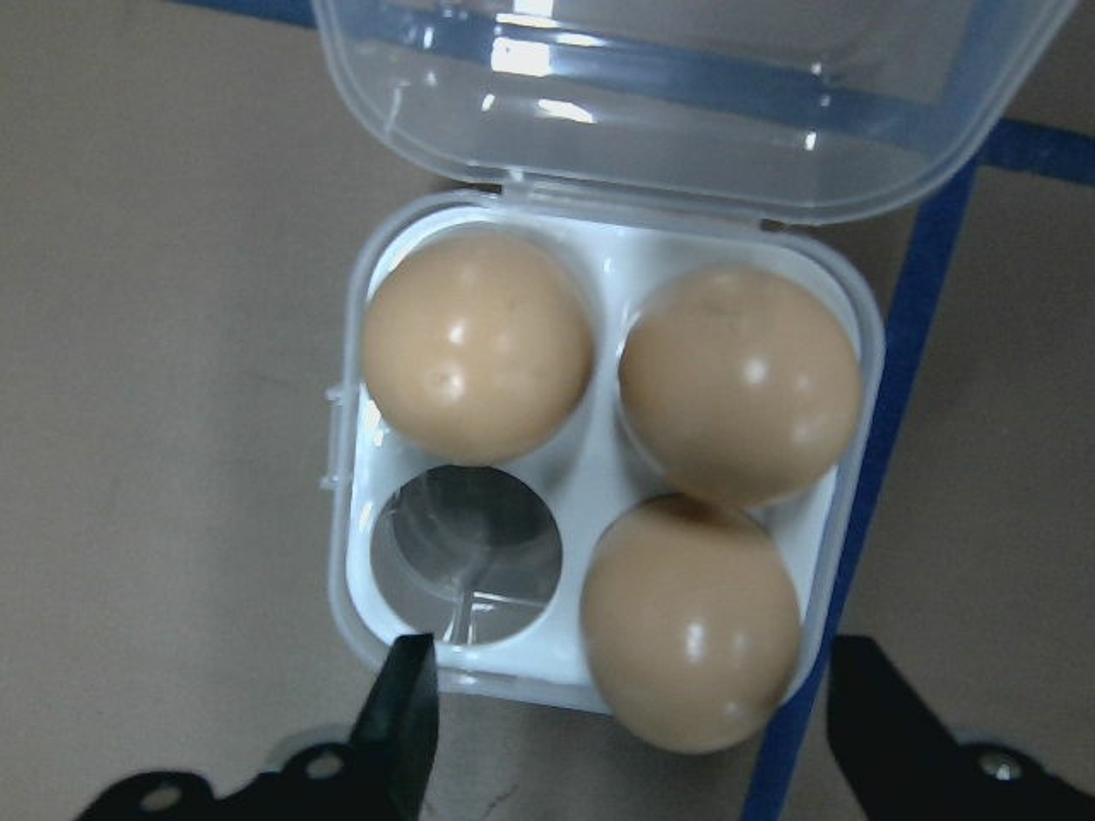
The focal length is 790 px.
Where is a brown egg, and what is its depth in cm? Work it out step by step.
Pixel: (690, 606)
Edges: (582, 624), (799, 624)
Size in pixels = 799 - 582 = 217 px
Real size ~ 4.0 cm
Distance from the camera = focal length * real size / size in pixels = 790 * 4.0 / 217 = 14.6 cm
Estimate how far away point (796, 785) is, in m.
0.206
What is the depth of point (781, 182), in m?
0.172
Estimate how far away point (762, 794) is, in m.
0.207
